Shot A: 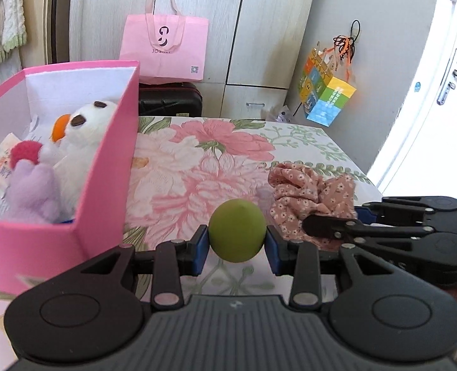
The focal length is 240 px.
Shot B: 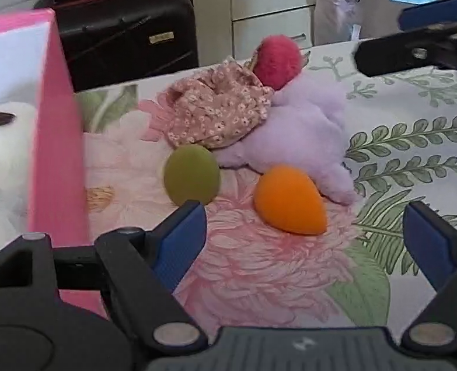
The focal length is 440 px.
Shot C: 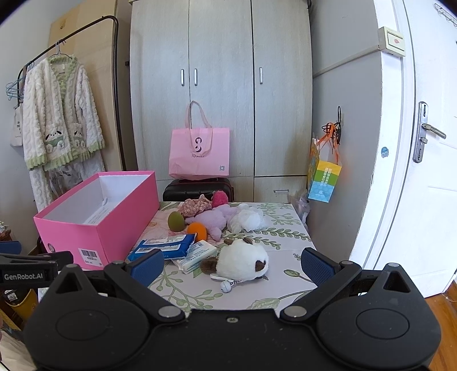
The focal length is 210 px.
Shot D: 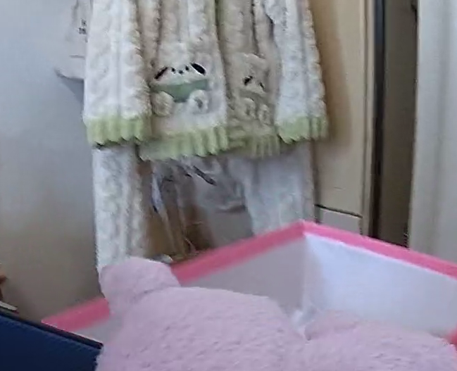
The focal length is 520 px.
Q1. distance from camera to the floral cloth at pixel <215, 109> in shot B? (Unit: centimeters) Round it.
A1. 31 cm

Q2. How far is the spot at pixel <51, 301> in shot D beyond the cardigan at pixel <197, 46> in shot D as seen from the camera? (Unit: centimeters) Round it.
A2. 54 cm

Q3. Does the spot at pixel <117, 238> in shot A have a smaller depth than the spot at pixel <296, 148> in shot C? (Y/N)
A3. Y

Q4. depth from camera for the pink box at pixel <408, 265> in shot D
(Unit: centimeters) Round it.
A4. 42 cm

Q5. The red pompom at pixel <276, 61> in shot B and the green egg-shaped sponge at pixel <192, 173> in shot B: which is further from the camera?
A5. The red pompom

